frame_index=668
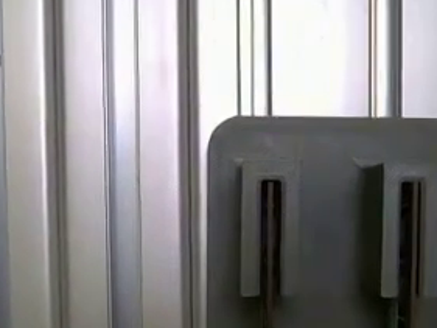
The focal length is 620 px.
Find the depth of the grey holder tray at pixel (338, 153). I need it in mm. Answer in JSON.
{"result_mm": 177}
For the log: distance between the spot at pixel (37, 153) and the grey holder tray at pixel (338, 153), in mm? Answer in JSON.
{"result_mm": 88}
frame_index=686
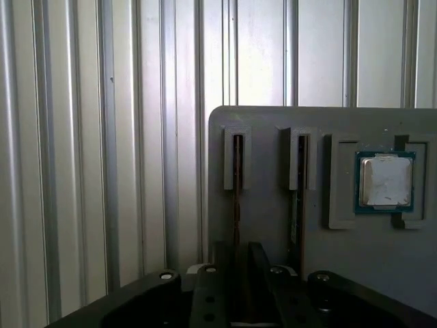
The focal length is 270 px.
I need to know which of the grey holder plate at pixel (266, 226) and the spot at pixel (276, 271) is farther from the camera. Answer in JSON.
{"result": "grey holder plate at pixel (266, 226)"}
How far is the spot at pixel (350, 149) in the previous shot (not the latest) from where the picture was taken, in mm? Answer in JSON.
{"result_mm": 177}
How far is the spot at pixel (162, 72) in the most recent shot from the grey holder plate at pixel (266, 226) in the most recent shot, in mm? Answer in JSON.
{"result_mm": 118}
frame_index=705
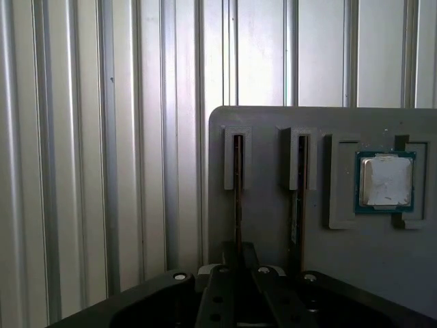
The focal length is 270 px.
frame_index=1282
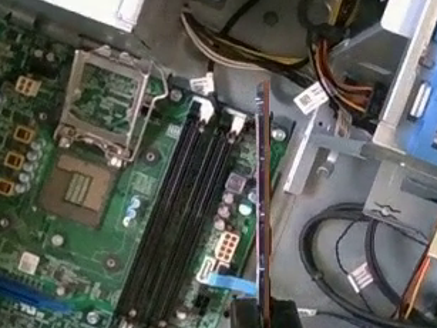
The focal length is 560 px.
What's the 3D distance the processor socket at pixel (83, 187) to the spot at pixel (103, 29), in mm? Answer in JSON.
{"result_mm": 145}
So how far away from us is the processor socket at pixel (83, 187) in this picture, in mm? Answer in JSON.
{"result_mm": 369}
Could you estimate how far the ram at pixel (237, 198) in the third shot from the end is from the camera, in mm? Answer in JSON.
{"result_mm": 155}
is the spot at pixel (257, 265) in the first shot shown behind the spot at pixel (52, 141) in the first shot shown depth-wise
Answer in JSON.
{"result": false}
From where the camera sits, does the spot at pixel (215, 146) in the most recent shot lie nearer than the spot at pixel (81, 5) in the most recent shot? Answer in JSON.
{"result": false}
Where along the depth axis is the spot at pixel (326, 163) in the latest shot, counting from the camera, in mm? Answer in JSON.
{"result_mm": 364}
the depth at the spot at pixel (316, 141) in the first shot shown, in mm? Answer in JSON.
{"result_mm": 177}
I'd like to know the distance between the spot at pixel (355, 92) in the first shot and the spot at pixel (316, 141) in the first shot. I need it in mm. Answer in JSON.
{"result_mm": 22}
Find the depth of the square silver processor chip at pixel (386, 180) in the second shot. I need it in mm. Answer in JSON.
{"result_mm": 159}
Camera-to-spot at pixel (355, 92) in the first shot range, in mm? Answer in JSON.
{"result_mm": 187}
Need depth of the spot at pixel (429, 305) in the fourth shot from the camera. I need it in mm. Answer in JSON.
{"result_mm": 389}
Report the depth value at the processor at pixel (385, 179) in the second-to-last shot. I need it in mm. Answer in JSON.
{"result_mm": 159}
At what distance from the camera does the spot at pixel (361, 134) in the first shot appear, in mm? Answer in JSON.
{"result_mm": 178}
